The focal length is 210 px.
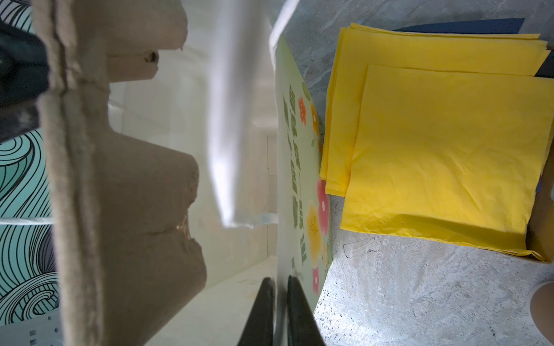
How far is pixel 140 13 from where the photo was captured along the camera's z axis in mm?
77

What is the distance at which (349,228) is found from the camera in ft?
0.800

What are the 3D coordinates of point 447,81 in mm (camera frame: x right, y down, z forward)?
(202, -101, 243)

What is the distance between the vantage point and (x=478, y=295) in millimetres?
253

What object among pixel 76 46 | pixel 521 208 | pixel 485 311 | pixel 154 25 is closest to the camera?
pixel 76 46

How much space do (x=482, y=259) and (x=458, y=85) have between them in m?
0.202

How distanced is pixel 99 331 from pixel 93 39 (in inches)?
3.17

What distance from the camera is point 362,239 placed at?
1.025 ft

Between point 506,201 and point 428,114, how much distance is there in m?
0.122

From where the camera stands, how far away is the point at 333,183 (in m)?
0.250

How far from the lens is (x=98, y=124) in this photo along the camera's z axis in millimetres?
64

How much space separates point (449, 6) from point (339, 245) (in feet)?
1.252

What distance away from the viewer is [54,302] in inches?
23.61

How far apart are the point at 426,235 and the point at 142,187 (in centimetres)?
26.3

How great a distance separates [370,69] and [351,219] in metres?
0.177

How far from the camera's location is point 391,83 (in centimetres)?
25.8

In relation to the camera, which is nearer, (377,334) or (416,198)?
(416,198)

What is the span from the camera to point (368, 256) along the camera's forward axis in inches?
12.07

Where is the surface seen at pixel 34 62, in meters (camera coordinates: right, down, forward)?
(-0.076, -0.033, 0.066)

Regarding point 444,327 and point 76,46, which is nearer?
point 76,46

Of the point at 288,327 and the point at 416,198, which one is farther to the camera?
the point at 416,198

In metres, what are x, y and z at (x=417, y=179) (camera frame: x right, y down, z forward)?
(0.167, 0.007, 0.248)

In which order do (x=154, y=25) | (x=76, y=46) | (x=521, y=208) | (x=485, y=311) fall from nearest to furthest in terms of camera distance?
1. (x=76, y=46)
2. (x=154, y=25)
3. (x=521, y=208)
4. (x=485, y=311)
